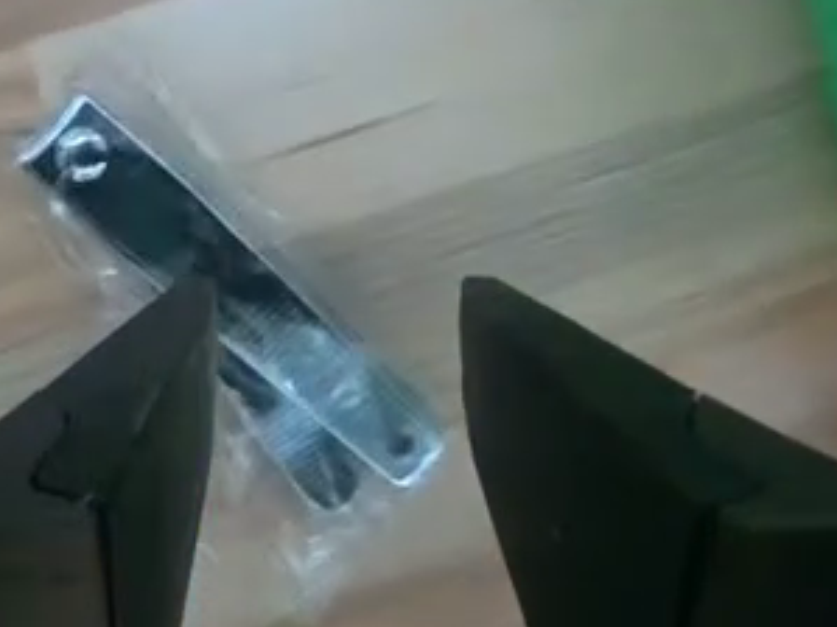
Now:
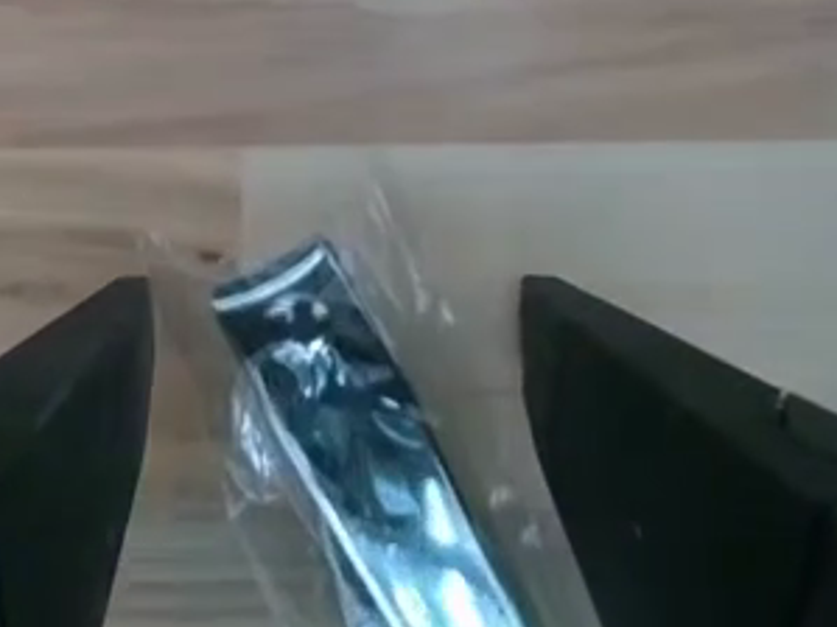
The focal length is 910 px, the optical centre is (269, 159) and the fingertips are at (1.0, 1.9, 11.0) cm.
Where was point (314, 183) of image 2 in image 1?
[83, 53]
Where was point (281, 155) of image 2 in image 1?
[54, 40]
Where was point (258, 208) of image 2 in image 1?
[48, 84]
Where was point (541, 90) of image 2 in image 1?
out of view
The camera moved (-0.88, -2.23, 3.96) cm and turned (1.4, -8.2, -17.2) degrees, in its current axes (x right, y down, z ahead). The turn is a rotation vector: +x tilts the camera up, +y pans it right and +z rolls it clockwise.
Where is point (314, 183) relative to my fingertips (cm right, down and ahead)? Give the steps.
Same point in image 1: (83, 53)
Lens distortion: small
Corrected for the turn = (83, 53) rotated by (-1.4, 8.2, 17.2) degrees = (250, 47)
Parallax in y = 47 - 183 = -136 px
Pixels from centre = 47 - 159 = -112 px
Depth = (focal length × move down - pixels from centre × move ahead) / parallax = (910 × (-2.23) - (-112) × 3.96) / (-136) = (-2029.3 - (-443.52)) / (-136) = -1585.78 / (-136) = 11.7 cm
Right of the camera = (x - centre x) × depth / focal length = (314 - 269) × 11.7 / 910 = 0.6 cm
Down from the camera = (y - centre y) × depth / focal length = (183 - 159) × 11.7 / 910 = 0.3 cm
From the fingertips = (right, down, depth) - fingertips = (0.6, 0.3, 11.7) - (1.0, 1.9, 11.0) = (-0.4, -1.6, 0.7) cm
Between the fingers? maybe
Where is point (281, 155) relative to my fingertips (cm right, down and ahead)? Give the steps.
Same point in image 1: (54, 40)
Lens distortion: small
Corrected for the turn = (54, 40) rotated by (-1.4, 8.2, 17.2) degrees = (227, 27)
Parallax in y = 27 - 155 = -128 px
Pixels from centre = 27 - 159 = -132 px
Depth = (focal length × move down - pixels from centre × move ahead) / parallax = (910 × (-2.23) - (-132) × 3.96) / (-128) = (-2029.3 - (-522.72)) / (-128) = -1506.58 / (-128) = 11.8 cm
Right of the camera = (x - centre x) × depth / focal length = (281 - 269) × 11.8 / 910 = 0.2 cm
Down from the camera = (y - centre y) × depth / focal length = (155 - 159) × 11.8 / 910 = -0.1 cm
From the fingertips = (right, down, depth) - fingertips = (0.2, -0.1, 11.8) - (1.0, 1.9, 11.0) = (-0.8, -2.0, 0.8) cm
Between the fingers? maybe
